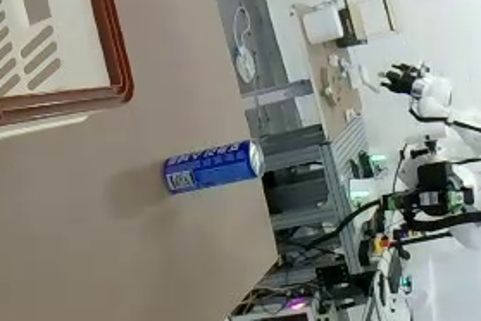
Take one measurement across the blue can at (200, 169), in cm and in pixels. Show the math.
True size ~ 13.6 cm
Opposite edges: (164, 177), (261, 156)
Size in the image = sqrt((261 - 164)**2 + (177 - 156)**2) = 99 px
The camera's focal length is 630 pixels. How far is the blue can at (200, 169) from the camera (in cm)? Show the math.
Depth = focal length * true size / size in the image = 630 * 13.6 / 99 = 86.5 cm
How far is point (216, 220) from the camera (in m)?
0.988
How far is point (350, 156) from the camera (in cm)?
275.5
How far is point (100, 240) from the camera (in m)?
0.697
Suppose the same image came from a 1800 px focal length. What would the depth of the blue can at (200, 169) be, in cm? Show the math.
Depth = focal length * true size / size in the image = 1800 * 13.6 / 99 = 247.3 cm
